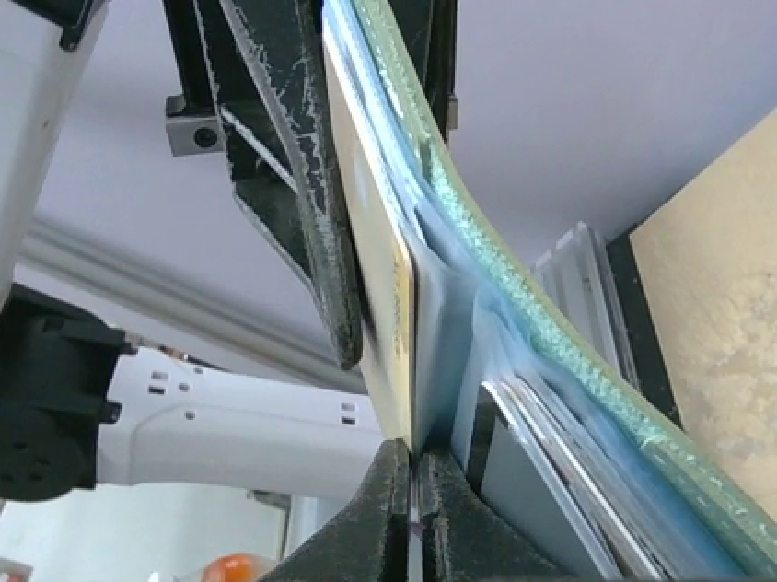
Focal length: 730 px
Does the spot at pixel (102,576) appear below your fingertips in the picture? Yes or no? yes
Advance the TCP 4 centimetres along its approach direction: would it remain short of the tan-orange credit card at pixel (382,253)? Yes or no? no
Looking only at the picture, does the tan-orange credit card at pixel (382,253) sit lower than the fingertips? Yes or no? no
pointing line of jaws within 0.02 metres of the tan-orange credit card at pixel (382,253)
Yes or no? no
